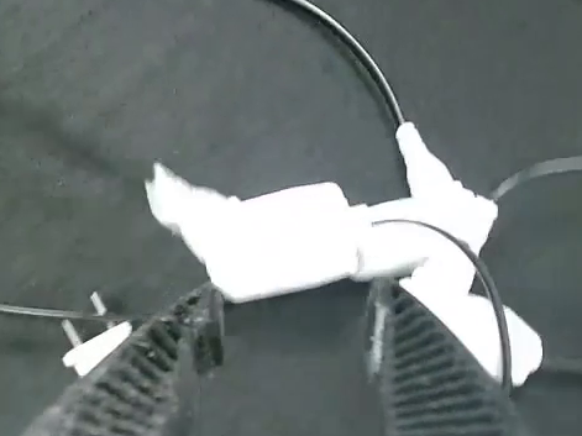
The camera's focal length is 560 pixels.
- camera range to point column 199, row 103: 238mm
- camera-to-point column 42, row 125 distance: 226mm
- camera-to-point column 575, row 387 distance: 222mm
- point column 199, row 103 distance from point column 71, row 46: 60mm
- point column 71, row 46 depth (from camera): 239mm
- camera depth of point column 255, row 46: 251mm
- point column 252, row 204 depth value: 206mm
